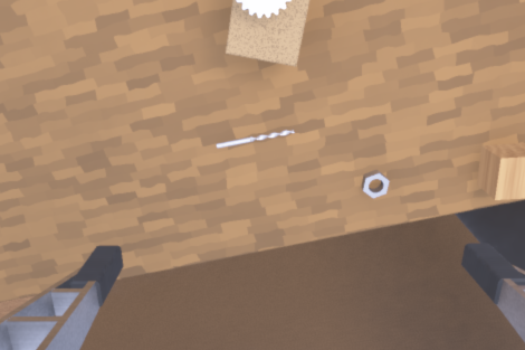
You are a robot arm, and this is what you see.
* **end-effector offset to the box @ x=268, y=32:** left 0.2 cm; up 5.6 cm; forward 17.8 cm
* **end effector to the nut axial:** 24.0 cm
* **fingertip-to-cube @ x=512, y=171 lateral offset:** right 18.2 cm
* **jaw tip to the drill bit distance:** 24.7 cm
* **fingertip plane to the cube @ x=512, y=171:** 20.7 cm
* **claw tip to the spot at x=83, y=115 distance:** 29.6 cm
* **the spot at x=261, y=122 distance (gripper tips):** 24.8 cm
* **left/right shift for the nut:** right 9.0 cm
